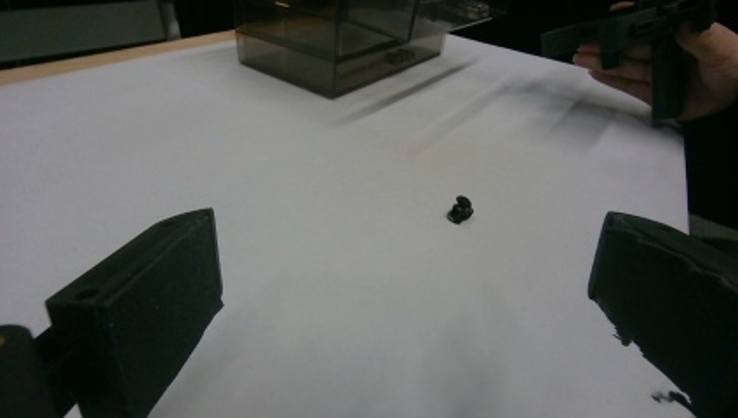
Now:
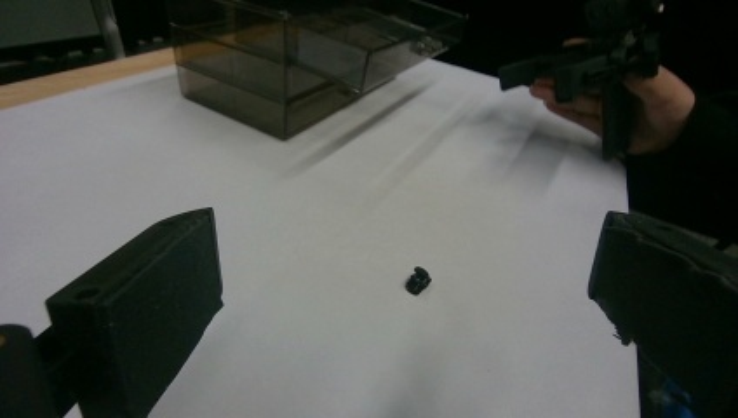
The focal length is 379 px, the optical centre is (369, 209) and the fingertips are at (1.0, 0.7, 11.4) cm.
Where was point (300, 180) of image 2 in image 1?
[344, 131]
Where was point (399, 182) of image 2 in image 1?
[442, 136]
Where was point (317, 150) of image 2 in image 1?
[363, 108]
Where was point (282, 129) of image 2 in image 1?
[331, 88]
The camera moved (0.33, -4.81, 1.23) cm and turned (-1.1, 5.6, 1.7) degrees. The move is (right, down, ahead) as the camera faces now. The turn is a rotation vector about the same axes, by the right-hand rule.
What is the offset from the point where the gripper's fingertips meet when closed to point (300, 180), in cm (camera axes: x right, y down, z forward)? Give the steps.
In image 1: (344, 131)
Lens distortion: small
Corrected for the turn = (344, 131) rotated by (1.1, -5.6, -1.7) degrees = (304, 124)
Parallax in y = 124 - 180 = -56 px
Pixels from centre = 124 - 209 = -85 px
Depth = (focal length × move down - pixels from centre × move ahead) / parallax = (379 × (-4.81) - (-85) × 1.23) / (-56) = (-1822.99 - (-104.55)) / (-56) = -1718.44 / (-56) = 30.7 cm
Right of the camera = (x - centre x) × depth / focal length = (300 - 369) × 30.7 / 379 = -5.6 cm
Down from the camera = (y - centre y) × depth / focal length = (180 - 209) × 30.7 / 379 = -2.3 cm
Offset = (right, down, depth) - fingertips = (-5.6, -2.3, 30.7) - (1.0, 0.7, 11.4) = (-6.6, -3.0, 19.3) cm
Would closing now pinch that exact spot? no
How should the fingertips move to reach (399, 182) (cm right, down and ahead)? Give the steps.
In image 1: (442, 136)
Lens distortion: small
Corrected for the turn = (442, 136) rotated by (1.1, -5.6, -1.7) degrees = (402, 128)
Parallax in y = 128 - 182 = -54 px
Pixels from centre = 128 - 209 = -81 px
Depth = (focal length × move down - pixels from centre × move ahead) / parallax = (379 × (-4.81) - (-81) × 1.23) / (-54) = (-1822.99 - (-99.63)) / (-54) = -1723.36 / (-54) = 31.9 cm
Right of the camera = (x - centre x) × depth / focal length = (399 - 369) × 31.9 / 379 = 2.5 cm
Down from the camera = (y - centre y) × depth / focal length = (182 - 209) × 31.9 / 379 = -2.3 cm
Offset = (right, down, depth) - fingertips = (2.5, -2.3, 31.9) - (1.0, 0.7, 11.4) = (1.5, -3.0, 20.5) cm
Would closing now pinch that exact spot? no
